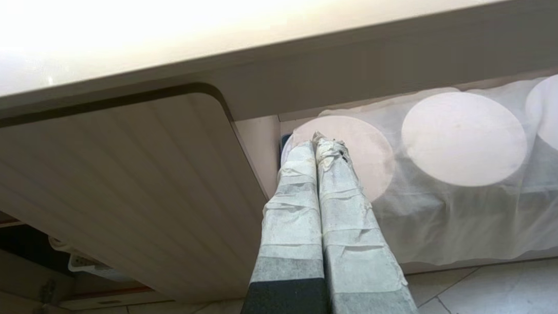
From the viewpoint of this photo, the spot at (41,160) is 407 millimetres away.
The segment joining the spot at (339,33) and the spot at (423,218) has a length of 491 millimetres.
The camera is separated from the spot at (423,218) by 650 millimetres.
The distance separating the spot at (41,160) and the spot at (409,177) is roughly 617 millimetres.
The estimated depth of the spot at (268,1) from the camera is 338 millimetres.
